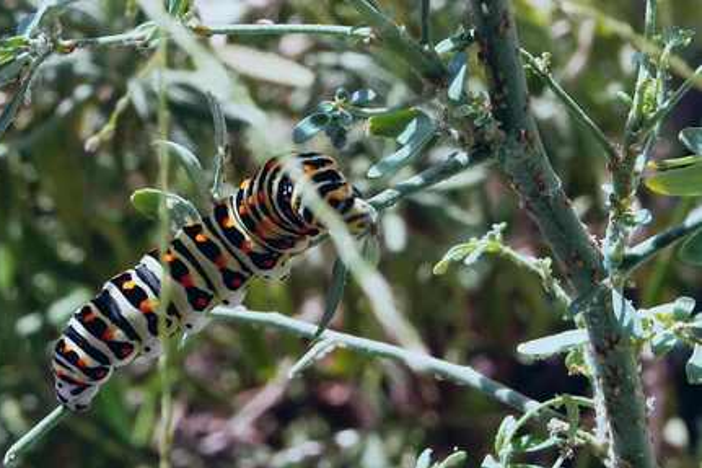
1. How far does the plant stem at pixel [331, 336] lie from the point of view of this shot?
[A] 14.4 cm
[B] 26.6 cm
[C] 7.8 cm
B
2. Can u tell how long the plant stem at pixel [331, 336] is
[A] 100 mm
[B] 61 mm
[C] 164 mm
B
